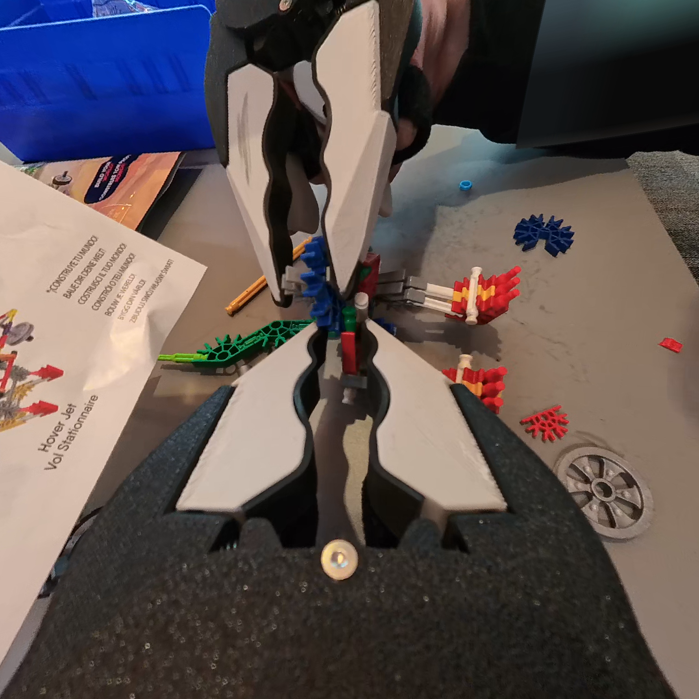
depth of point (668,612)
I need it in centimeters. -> The camera is 12.5cm from point (668,612).
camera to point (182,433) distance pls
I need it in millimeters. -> Its depth is about 78mm.
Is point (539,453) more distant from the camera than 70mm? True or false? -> true
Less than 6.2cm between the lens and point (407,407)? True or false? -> false
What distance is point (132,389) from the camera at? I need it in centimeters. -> I'd estimate 9.7cm.
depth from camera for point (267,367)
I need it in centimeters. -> Close to 10.1cm.
